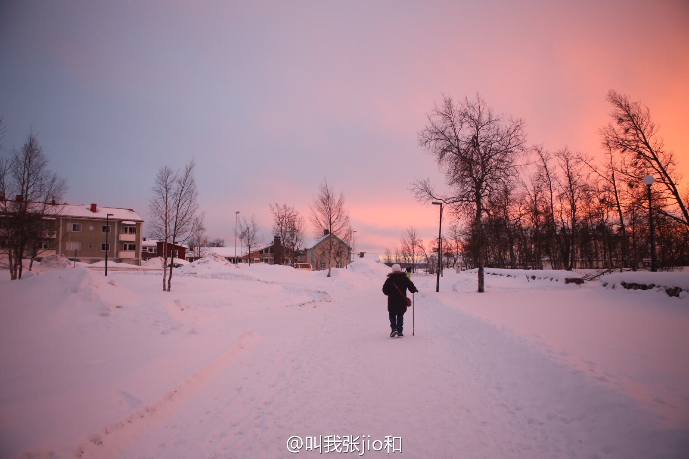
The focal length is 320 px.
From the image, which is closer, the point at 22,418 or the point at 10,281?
the point at 22,418

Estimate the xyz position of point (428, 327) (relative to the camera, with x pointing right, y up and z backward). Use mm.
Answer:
(2858, -3311, -10891)

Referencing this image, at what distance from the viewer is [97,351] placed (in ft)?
19.3

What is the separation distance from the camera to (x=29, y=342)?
18.8 ft

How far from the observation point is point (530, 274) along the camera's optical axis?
25.1 metres

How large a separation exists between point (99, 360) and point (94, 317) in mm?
2272

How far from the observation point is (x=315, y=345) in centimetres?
834

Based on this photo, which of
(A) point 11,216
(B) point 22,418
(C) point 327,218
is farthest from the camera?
(C) point 327,218

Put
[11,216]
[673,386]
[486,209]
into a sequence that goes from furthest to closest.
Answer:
[486,209] > [11,216] > [673,386]

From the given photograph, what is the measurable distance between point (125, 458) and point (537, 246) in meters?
38.2

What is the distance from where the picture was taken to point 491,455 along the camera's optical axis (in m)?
3.44

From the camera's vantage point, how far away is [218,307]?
13.4 meters

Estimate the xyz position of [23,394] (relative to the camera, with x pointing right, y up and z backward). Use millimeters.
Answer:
(-4042, -2074, -4039)

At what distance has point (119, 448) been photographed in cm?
351

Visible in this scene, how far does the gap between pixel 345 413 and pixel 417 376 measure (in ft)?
6.59

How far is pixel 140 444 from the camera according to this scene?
11.9 ft

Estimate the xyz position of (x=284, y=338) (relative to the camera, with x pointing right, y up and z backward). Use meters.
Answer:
(-1.70, -3.10, -9.10)

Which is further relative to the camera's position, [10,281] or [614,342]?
[10,281]

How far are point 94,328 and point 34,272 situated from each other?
15.6m

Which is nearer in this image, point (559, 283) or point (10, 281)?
point (10, 281)

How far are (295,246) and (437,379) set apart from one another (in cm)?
5228

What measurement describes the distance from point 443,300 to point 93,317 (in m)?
14.0

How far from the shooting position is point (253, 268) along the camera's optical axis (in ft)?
104
